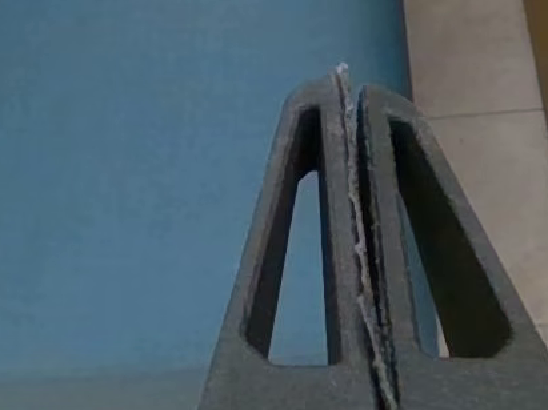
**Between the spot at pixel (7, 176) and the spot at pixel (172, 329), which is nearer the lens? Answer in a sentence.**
The spot at pixel (172, 329) is nearer.

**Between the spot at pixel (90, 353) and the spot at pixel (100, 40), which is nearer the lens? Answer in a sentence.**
The spot at pixel (90, 353) is nearer.

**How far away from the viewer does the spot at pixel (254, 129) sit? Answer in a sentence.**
I'd say 68.7 centimetres.

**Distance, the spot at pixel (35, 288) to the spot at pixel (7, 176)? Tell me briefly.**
roughly 11.3 centimetres

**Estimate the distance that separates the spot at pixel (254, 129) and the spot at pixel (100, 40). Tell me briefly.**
Looks like 18.8 centimetres.

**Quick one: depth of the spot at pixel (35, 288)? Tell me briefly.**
64.2 centimetres or so.

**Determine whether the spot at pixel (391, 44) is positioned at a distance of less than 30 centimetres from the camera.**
No

